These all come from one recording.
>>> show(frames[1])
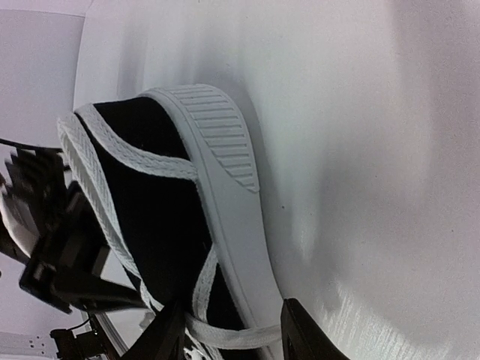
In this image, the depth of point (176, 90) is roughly 0.124 m.
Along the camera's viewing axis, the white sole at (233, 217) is 0.109 m out.
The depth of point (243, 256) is 0.108 m.
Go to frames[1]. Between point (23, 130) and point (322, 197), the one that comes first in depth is point (322, 197).
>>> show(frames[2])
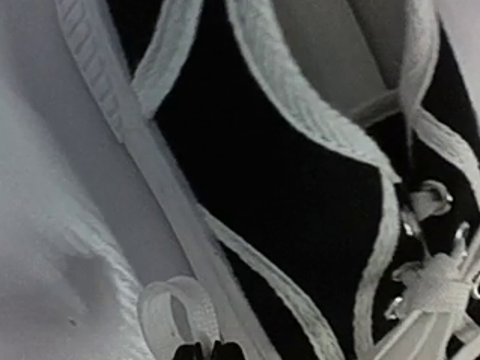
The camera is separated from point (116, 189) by 0.143 m.
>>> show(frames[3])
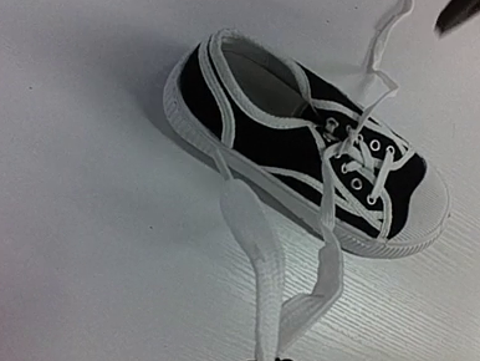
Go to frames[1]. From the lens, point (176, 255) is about 0.097 m away.
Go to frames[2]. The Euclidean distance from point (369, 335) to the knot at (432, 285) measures 0.022 m.
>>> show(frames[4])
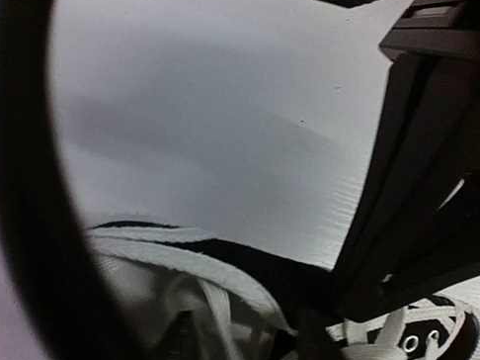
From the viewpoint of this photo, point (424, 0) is 0.094 m away.
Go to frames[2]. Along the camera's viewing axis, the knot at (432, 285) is 0.124 m out.
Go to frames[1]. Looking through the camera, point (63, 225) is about 0.162 m away.
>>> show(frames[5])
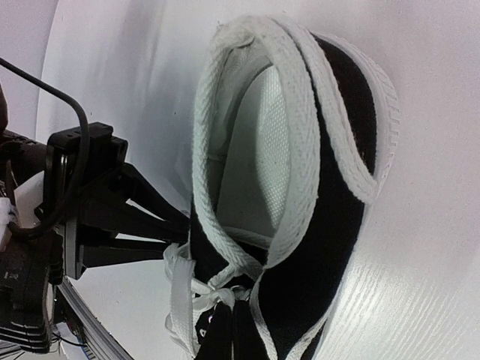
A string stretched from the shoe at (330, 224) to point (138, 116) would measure 0.201 m.
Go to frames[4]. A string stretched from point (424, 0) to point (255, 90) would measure 0.126 m.
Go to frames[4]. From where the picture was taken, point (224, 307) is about 0.124 m away.
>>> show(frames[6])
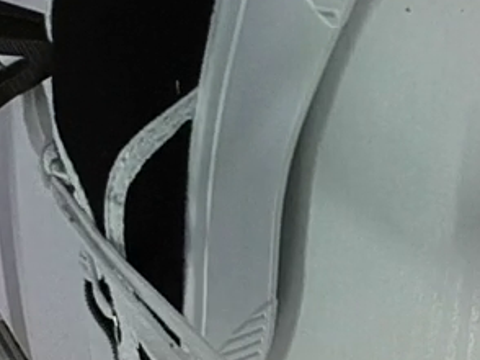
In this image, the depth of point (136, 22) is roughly 0.141 m.
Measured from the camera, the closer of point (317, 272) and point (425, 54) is point (425, 54).
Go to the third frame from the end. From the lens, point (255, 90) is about 0.208 m away.
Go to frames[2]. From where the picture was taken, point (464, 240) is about 0.133 m away.
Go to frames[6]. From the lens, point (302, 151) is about 0.168 m away.
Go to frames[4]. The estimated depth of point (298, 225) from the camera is 0.185 m.
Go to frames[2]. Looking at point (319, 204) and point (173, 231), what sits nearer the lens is point (319, 204).
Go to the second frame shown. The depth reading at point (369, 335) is 0.132 m.
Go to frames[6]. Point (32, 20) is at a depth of 0.190 m.
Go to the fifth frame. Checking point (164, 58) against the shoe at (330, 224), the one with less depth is the shoe at (330, 224).
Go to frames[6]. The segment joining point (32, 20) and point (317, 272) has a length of 0.133 m.
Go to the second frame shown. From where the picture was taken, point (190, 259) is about 0.147 m away.
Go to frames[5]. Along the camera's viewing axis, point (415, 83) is 0.099 m out.
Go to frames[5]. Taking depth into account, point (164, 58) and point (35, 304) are 0.195 m apart.
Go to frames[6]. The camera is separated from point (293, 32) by 0.125 m.
